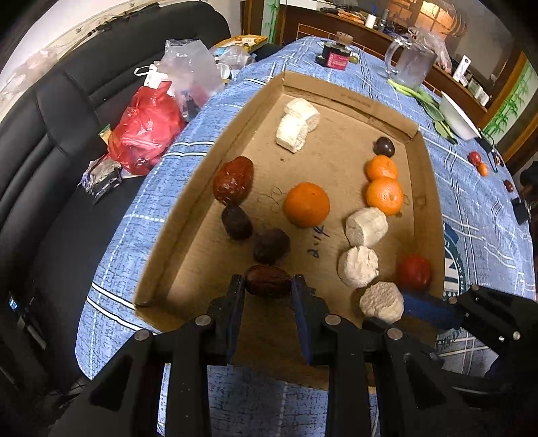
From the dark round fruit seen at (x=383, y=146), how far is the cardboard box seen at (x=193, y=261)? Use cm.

22.6cm.

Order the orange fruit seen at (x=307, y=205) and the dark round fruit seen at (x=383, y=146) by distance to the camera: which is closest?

The orange fruit.

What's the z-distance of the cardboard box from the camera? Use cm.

14.0cm.

